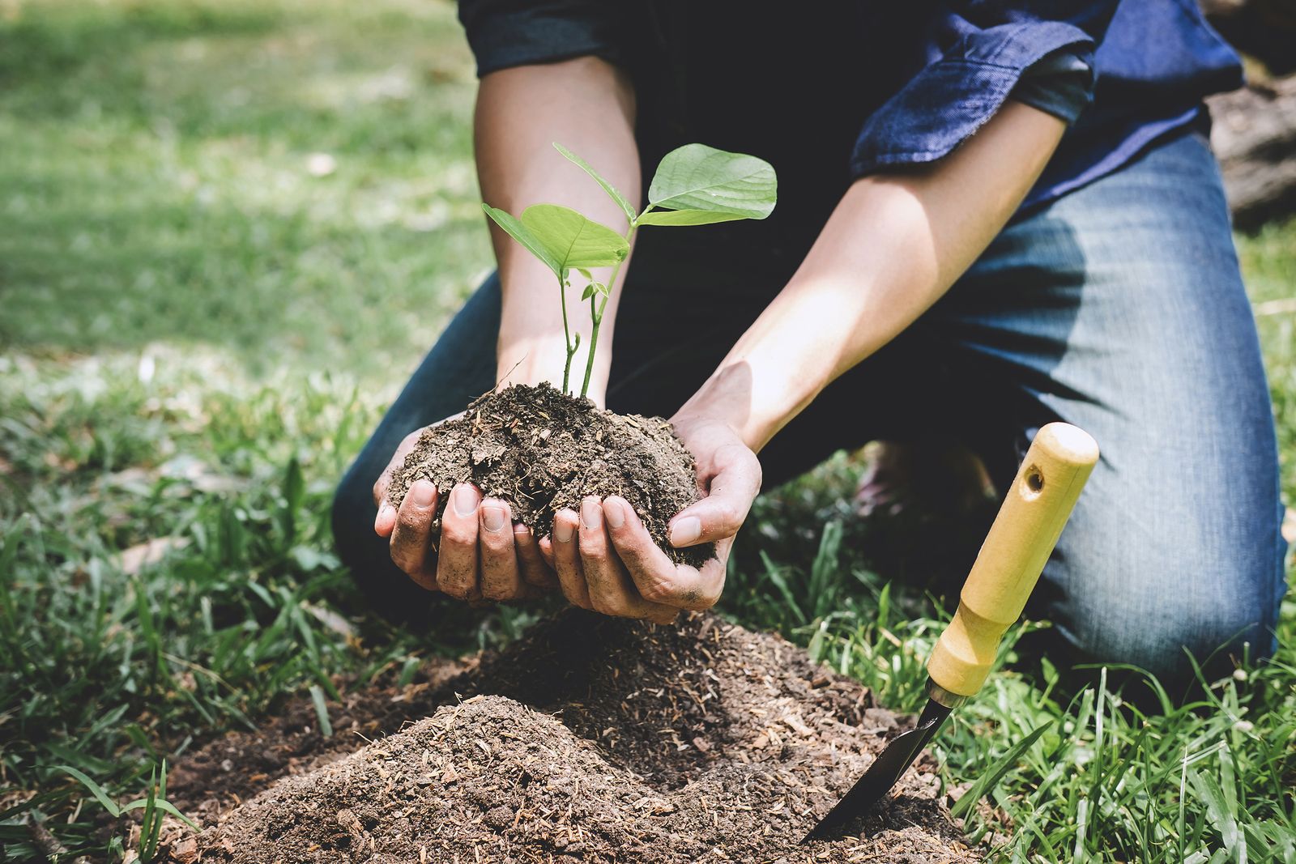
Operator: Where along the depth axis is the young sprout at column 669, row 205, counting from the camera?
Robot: Looks like 60.1 centimetres.
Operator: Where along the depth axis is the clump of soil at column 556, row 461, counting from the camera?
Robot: Looks like 65.0 centimetres.
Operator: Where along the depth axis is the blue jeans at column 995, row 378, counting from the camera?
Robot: Looks like 92.2 centimetres.
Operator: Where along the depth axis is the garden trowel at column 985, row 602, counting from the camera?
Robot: Looks like 59.9 centimetres.
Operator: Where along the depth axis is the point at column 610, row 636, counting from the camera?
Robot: Looks like 73.4 centimetres.
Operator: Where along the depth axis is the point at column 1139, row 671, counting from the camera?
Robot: Looks like 80.1 centimetres.
